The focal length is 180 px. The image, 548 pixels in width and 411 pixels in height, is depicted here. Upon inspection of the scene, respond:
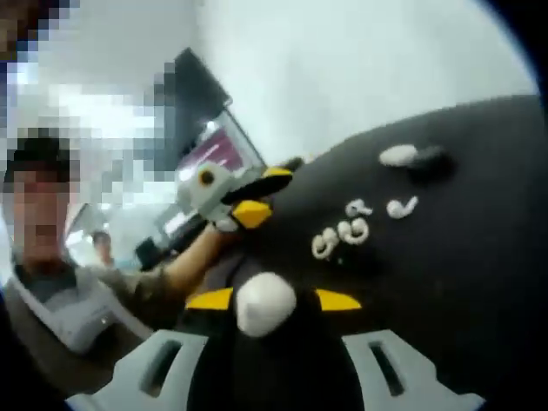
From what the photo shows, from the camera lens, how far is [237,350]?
4.31 inches

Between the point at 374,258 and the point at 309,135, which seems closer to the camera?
the point at 374,258

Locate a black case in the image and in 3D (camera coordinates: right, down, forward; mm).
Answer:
(429, 161), at (162, -47, 137)

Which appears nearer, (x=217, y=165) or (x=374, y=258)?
(x=374, y=258)

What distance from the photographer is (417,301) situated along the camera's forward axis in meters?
0.066

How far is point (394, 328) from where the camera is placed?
0.063 meters

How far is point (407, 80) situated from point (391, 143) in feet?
0.878

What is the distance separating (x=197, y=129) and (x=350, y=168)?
2.143ft

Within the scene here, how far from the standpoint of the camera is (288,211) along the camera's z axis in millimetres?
347

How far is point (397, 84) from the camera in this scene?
1.203 feet

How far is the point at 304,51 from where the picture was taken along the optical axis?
0.569m

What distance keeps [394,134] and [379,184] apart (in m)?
0.261

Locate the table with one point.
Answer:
[465, 258]

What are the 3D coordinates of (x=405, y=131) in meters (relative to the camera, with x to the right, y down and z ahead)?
(0.304, -0.172, 0.320)

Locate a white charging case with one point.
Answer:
[264,301]

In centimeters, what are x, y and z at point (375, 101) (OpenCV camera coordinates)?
(35.4, -36.7, 49.7)

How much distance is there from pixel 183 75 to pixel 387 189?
824mm

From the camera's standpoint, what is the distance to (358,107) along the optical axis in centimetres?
58.5

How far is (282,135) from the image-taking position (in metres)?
1.339
